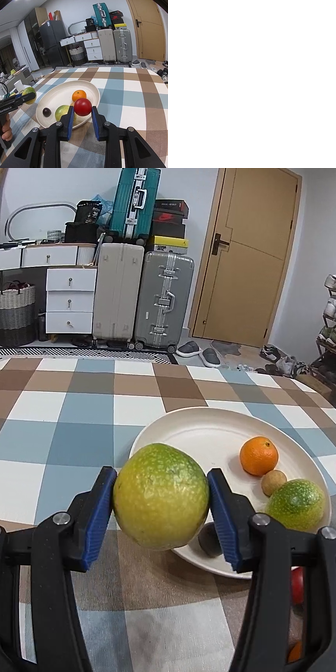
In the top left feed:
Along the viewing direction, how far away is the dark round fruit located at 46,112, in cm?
19.5 centimeters from the camera.
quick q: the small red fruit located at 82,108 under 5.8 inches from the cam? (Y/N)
Y
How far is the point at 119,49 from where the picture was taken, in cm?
It's about 135.7 centimeters away.
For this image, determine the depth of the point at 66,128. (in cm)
7.1 centimeters or so.
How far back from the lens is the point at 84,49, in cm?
Estimated at 186.1 centimeters.
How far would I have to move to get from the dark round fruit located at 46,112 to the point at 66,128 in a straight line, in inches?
About 6.1 inches apart.
